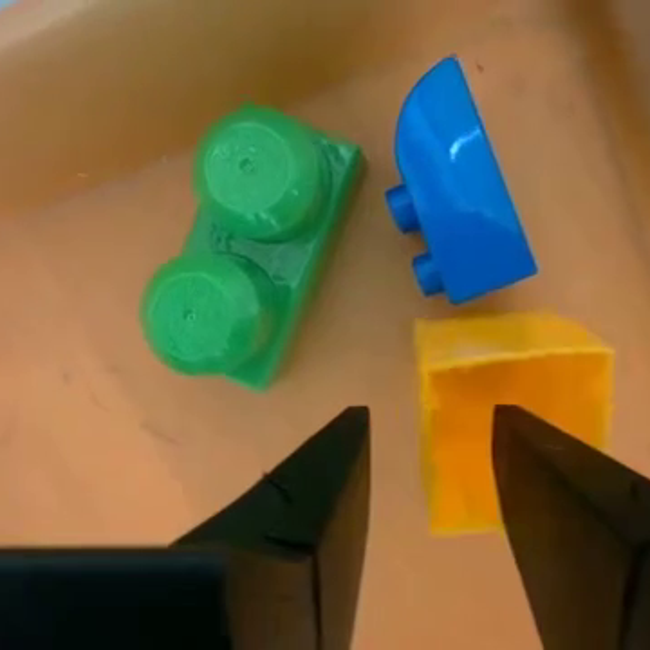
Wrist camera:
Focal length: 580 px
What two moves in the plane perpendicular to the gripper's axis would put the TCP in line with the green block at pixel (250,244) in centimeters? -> left 3.9 and up 2.6
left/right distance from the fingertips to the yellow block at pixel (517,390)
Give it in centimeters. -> right 1.8
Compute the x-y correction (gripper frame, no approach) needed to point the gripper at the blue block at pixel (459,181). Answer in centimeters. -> right 0.7 and up 4.2
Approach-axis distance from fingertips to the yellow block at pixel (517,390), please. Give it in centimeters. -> 0.6
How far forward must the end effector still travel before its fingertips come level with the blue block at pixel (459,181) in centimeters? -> 2.8
